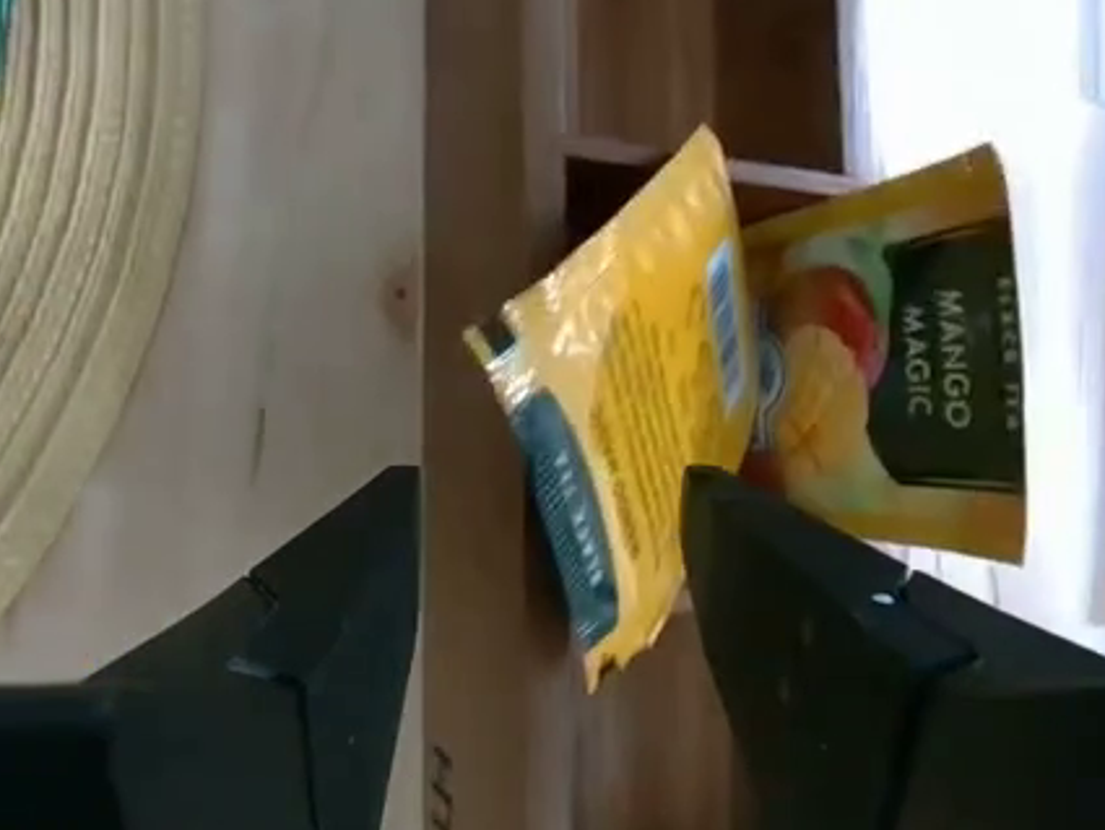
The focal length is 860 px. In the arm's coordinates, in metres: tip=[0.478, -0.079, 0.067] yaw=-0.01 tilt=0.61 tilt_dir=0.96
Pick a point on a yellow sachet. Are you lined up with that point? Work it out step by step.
Yellow sachet: pixel (625, 412)
Spot straight below the gripper: (556, 516)
Offset right in the image ≈ 0.013 m
Offset up in the image ≈ 0.014 m
Image right, in the arm's axes = (cos(yaw), sin(yaw)) = (cos(-0.01), sin(-0.01)) = (1.000, -0.010)
Image up, in the arm's axes = (-sin(yaw), cos(yaw)) = (0.010, 1.000)
Move = offset right × image right + offset up × image up = 0.013 × (1.000, -0.010) + 0.014 × (0.010, 1.000) = (0.013, 0.014) m
New position = tip + move = (0.478, -0.079) + (0.013, 0.014) = (0.491, -0.065) m
Length of the move = √(0.013² + 0.014²) = 0.019 m
Lined up (within 0.02 m)? 0.019 < 0.02, so yes
